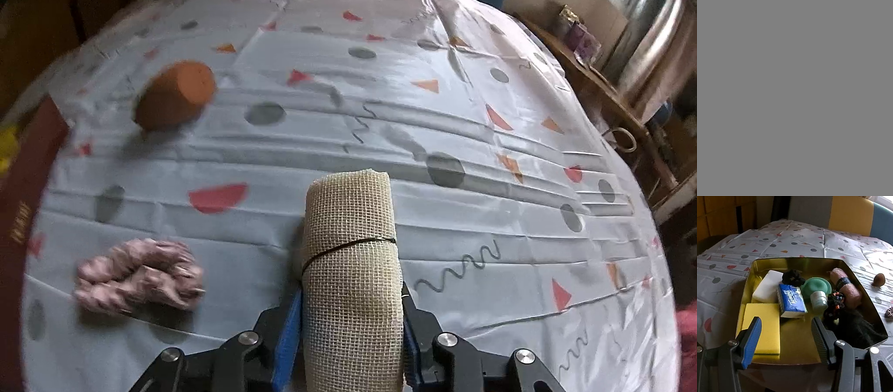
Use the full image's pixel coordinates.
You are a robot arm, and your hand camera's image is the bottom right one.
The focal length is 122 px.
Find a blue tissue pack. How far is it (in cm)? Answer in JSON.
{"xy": [791, 301], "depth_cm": 24.1}
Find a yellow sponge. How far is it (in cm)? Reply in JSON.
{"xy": [769, 326], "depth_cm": 20.0}
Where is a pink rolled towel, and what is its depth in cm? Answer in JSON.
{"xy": [846, 287], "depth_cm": 27.3}
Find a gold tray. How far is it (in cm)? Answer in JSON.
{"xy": [789, 263], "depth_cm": 35.4}
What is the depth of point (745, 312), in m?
0.223
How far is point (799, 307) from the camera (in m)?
0.236
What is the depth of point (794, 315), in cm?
24.0
